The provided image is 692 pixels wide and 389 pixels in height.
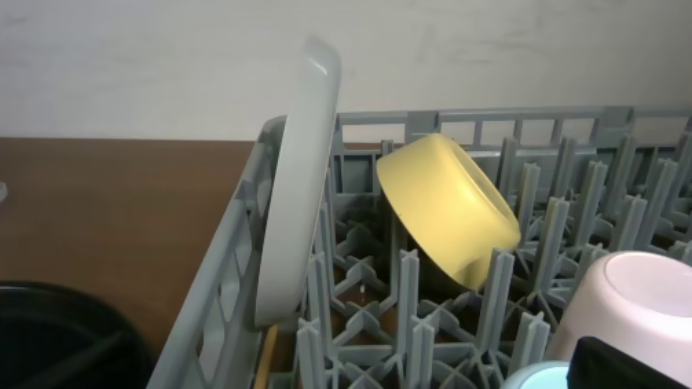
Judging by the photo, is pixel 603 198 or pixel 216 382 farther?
pixel 603 198

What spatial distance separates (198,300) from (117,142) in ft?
1.789

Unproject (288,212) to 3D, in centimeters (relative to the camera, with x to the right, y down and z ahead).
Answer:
(-2.8, 0.9, 22.1)

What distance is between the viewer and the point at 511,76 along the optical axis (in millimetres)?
565

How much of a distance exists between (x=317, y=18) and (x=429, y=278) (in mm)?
368

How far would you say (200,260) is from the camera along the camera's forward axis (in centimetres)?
41.3

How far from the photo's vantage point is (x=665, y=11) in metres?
0.514

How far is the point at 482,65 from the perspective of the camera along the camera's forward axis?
0.563 metres

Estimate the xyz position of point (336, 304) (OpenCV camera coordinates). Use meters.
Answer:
(-0.007, 0.082, 0.333)

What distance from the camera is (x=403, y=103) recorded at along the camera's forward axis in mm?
597

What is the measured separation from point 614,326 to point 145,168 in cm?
56.2

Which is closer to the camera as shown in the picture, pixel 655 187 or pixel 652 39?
pixel 655 187

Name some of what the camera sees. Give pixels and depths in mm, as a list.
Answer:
- plate (303, 183): 217 mm
- rack (215, 359): 230 mm

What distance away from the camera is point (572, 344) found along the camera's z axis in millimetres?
205

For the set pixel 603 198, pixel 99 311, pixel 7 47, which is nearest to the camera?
pixel 99 311

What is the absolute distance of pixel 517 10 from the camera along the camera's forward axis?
1.734 ft

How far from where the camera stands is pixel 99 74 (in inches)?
24.46

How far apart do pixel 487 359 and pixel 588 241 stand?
0.168m
